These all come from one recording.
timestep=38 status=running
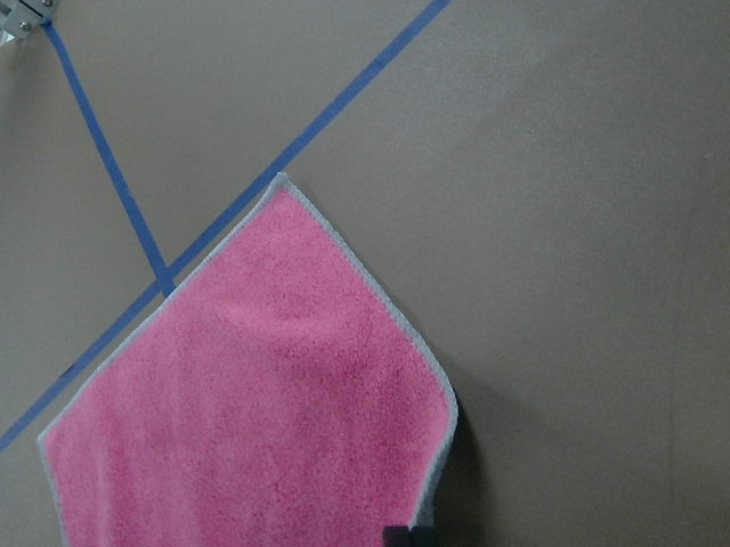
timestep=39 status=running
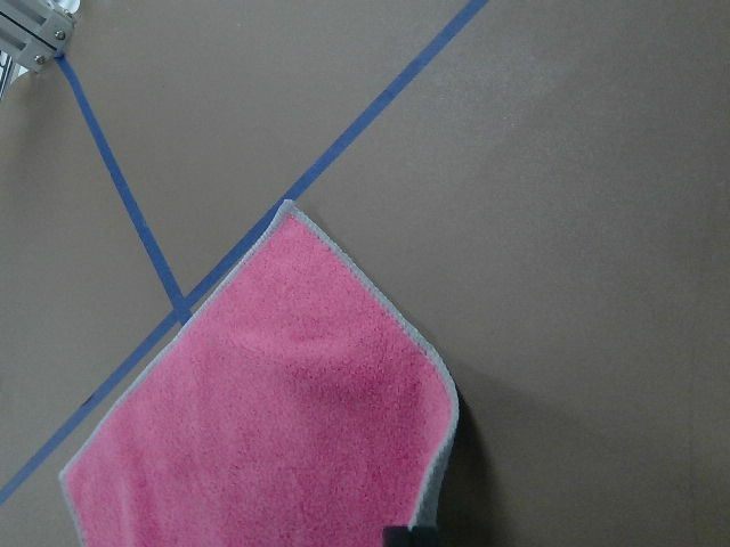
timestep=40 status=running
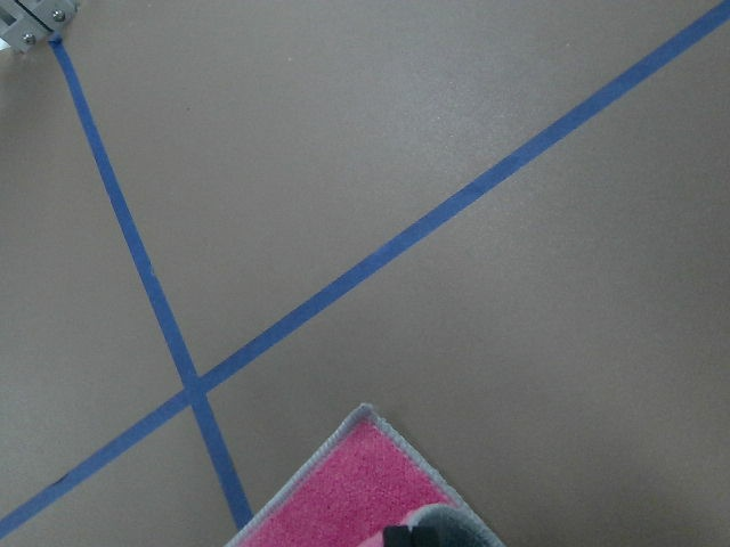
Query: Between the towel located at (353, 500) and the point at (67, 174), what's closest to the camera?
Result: The towel located at (353, 500)
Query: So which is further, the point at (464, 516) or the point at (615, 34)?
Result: The point at (615, 34)
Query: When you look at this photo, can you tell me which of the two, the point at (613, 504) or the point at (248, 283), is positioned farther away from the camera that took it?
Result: The point at (248, 283)
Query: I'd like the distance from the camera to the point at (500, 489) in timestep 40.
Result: 218mm
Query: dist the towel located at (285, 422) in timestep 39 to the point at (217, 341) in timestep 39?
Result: 73mm
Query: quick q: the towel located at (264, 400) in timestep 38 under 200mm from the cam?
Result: No
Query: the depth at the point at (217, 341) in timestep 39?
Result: 311mm
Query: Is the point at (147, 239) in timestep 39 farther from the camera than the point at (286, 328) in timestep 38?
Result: Yes
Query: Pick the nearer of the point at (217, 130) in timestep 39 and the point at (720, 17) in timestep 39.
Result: The point at (720, 17) in timestep 39
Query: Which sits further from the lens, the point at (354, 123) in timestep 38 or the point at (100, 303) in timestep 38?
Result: The point at (100, 303) in timestep 38
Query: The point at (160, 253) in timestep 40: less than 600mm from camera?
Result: Yes
